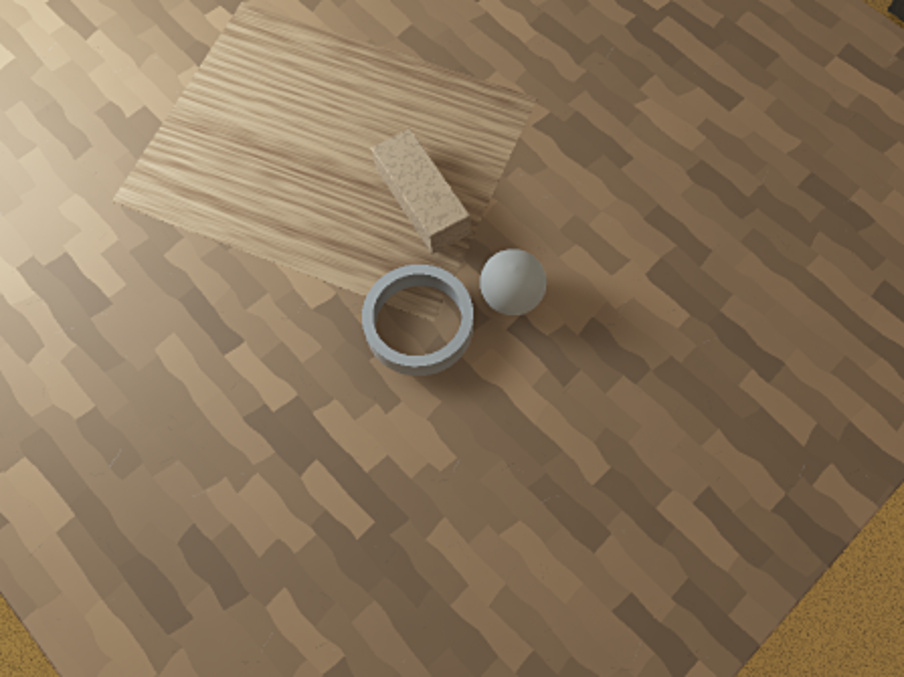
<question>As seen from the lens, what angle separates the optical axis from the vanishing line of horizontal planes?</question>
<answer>Around 68°</answer>
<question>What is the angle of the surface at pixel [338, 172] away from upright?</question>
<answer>Around 90°</answer>
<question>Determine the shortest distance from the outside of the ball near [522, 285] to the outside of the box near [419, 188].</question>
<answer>Around 4.4 centimetres</answer>
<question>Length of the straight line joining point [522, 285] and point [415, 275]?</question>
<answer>Around 9.9 centimetres</answer>
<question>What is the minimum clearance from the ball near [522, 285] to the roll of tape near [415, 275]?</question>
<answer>Around 1.1 centimetres</answer>
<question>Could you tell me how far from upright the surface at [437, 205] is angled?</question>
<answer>Around 90°</answer>
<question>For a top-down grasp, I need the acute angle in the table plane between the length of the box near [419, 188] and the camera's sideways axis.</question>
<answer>Around 60°</answer>
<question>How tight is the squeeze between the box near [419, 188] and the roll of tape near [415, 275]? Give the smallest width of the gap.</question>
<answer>Around 2.3 centimetres</answer>
